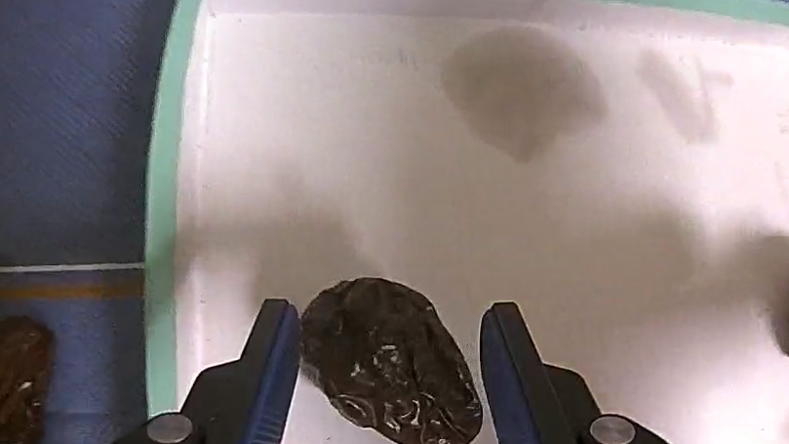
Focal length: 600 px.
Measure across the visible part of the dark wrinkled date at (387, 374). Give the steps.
Real span ≈ 3.6 cm
Edges: (339, 414), (445, 326)
Apparent span = √((445 − 339)² + (414 − 326)²) = 138 px
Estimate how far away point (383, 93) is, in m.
0.195
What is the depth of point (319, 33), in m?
0.198
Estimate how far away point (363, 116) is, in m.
0.192
